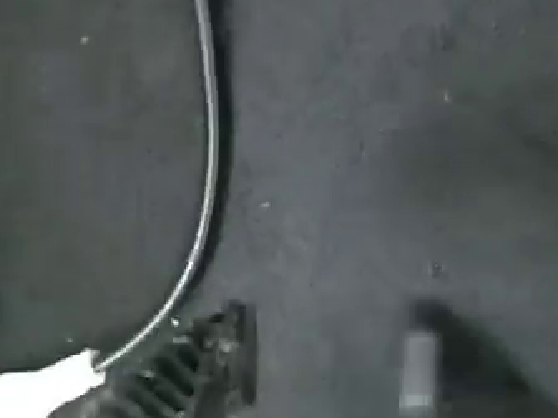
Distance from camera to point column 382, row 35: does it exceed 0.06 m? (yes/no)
yes

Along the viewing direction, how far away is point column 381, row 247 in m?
around 0.163 m

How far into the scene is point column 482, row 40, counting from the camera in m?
around 0.142 m

